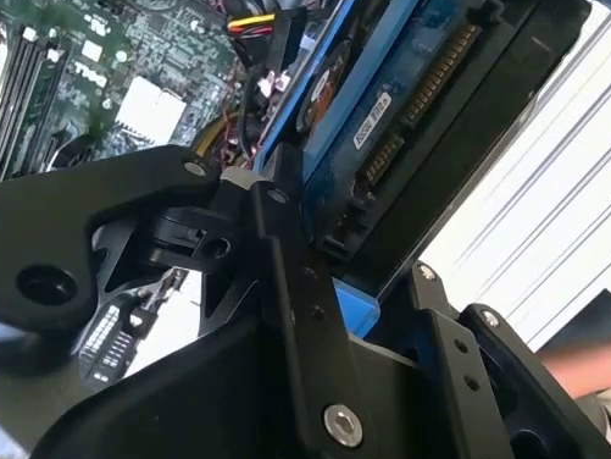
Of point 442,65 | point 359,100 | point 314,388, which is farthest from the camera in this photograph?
point 359,100

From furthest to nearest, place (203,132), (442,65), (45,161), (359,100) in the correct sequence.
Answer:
(45,161) > (203,132) > (359,100) > (442,65)

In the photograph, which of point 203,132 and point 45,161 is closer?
point 203,132

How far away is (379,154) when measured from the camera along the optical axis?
109mm

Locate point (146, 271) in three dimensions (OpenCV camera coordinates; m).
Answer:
(-0.033, 0.009, 0.101)

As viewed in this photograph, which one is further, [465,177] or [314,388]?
[465,177]

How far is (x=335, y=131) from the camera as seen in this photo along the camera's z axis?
0.131m

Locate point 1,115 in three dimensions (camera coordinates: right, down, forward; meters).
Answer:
(-0.250, -0.094, 0.395)

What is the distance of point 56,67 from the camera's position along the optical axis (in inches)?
14.72

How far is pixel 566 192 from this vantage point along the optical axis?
41.5 cm

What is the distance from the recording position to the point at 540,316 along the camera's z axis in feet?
1.576

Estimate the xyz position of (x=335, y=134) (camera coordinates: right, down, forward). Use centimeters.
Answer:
(0.8, -2.6, 13.1)

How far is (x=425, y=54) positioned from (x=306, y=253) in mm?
52

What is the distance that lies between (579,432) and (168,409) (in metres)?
0.076

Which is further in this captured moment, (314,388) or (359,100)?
(359,100)

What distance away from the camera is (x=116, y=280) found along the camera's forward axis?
0.097 metres

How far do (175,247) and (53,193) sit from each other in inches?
1.11

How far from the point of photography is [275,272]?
87 millimetres

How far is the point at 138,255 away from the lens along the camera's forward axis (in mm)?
100

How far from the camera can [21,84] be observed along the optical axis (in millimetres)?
381

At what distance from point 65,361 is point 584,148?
43.2 cm

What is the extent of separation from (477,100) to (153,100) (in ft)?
1.092

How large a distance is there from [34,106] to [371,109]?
365mm
